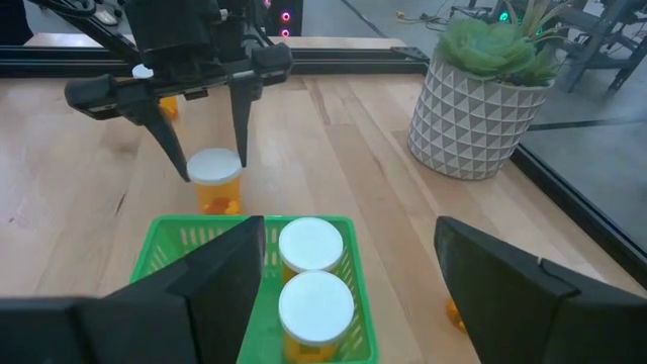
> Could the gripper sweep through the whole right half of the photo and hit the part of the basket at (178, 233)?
no
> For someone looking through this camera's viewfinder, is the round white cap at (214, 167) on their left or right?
left
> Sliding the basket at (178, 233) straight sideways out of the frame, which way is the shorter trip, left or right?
left
